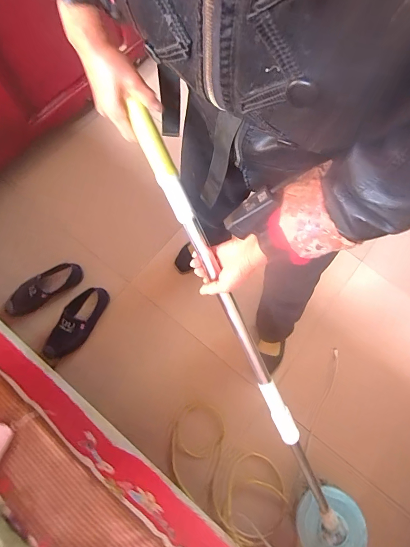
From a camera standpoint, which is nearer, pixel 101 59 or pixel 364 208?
pixel 364 208

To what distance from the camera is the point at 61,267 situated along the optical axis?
38.98 inches

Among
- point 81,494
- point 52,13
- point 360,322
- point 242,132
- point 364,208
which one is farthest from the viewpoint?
point 360,322

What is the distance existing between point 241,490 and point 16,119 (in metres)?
1.410

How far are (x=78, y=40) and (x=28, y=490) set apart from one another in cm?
56.3

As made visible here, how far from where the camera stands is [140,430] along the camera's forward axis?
0.892 m

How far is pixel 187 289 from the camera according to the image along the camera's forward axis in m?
1.041

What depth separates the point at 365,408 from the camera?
112.1 cm

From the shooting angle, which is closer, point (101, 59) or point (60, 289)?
point (101, 59)

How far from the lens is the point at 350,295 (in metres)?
1.293

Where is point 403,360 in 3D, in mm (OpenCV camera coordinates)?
(729, 321, 1142)

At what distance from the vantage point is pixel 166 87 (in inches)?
18.14

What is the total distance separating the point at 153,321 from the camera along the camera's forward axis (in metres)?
1.005

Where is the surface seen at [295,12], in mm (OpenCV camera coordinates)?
(42, -120, 143)

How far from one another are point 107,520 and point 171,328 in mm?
612

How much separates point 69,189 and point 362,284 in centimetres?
117.5

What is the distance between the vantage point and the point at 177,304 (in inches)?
40.46

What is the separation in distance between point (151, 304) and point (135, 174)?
0.447 metres

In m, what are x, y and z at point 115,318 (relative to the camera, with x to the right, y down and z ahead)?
(-0.286, 0.145, 0.998)

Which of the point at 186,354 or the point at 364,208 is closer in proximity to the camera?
the point at 364,208

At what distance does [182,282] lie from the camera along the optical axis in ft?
3.414

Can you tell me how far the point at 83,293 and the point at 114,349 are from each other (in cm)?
20.1

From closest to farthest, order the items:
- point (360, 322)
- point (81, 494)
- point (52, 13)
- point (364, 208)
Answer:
point (364, 208) < point (81, 494) < point (52, 13) < point (360, 322)
